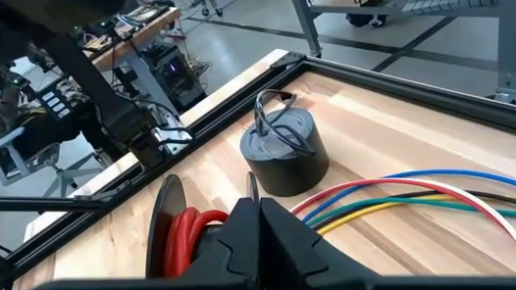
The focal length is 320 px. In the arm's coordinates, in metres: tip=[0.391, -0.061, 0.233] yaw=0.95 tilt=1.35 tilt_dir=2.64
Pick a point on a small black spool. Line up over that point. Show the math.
Small black spool: pixel (282, 147)
Going straight down, the gripper lands: below the image
Offset right in the image ≈ -0.012 m
Offset up in the image ≈ 0.254 m
Image right, in the arm's axes = (cos(yaw), sin(yaw)) = (cos(0.95), sin(0.95)) = (0.582, 0.813)
Image up, in the arm's axes = (-sin(yaw), cos(yaw)) = (-0.813, 0.582)
Move = offset right * image right + offset up * image up = -0.012 * (0.582, 0.813) + 0.254 * (-0.813, 0.582) = (-0.213, 0.138) m
Goal = tip + move = (0.391, -0.061) + (-0.213, 0.138) = (0.178, 0.077) m
Distance to move = sqrt((-0.213)^2 + 0.138^2) = 0.254 m
Already lined up (within 0.02 m)? 0.254 >= 0.02, so no
